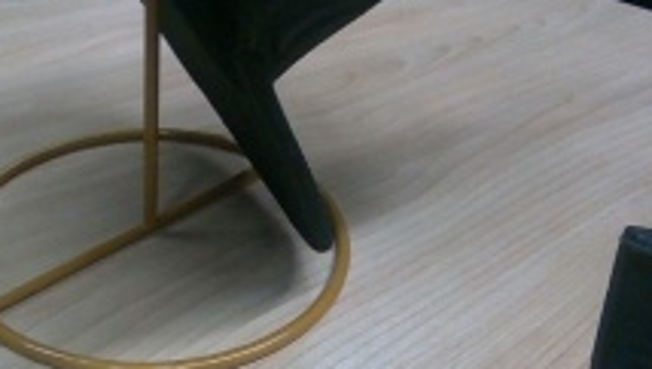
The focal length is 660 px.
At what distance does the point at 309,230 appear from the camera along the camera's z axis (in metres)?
0.23

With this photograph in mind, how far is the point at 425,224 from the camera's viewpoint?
0.30 meters

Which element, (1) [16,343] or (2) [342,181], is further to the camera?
(2) [342,181]

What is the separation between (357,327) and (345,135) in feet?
0.47

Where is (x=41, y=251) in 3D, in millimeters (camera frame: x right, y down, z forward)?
(-111, 26, 244)

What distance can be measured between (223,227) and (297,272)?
1.54 inches

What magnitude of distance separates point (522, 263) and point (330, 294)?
8.6 cm

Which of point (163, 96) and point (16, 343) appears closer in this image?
point (16, 343)

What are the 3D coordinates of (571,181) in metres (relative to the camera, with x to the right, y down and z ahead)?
(0.116, -0.001, 0.344)

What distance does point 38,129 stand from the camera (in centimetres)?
32.3

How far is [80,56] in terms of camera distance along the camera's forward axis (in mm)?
407

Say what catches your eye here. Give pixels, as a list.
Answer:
- gold wire stand (153,227)

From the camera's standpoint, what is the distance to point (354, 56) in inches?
17.81

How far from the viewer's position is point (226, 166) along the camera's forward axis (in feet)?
1.03

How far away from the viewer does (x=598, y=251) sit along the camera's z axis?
29.6 cm

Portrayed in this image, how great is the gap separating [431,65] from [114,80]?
0.670 feet

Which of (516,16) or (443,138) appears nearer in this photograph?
(443,138)

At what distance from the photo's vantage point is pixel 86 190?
0.926ft
